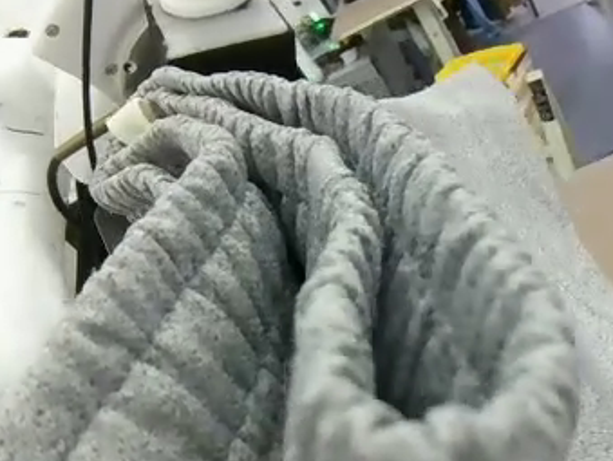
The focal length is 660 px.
Question: How much more distant from the viewpoint is the spot at pixel (24, 4) than the spot at pixel (342, 78)? (Unit: cm) Answer in JSON.
Answer: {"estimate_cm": 168.5}

Question: How much more distant from the viewpoint is the spot at pixel (541, 8) than the spot at pixel (176, 44)? (Unit: cm) Answer in JSON.
Answer: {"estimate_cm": 350.7}

Question: How much more distant from the viewpoint is the spot at pixel (597, 230) than the spot at pixel (196, 31)? (Unit: cm) Answer in JSON.
Answer: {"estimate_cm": 40.5}

Question: please estimate depth for the spot at pixel (8, 129)
(Unit: cm) Answer in JSON.
Answer: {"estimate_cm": 65.7}

Question: How distant is the spot at pixel (24, 4) from the spot at pixel (597, 230)? (Unit: cm) Answer in JSON.
Answer: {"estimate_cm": 418.0}

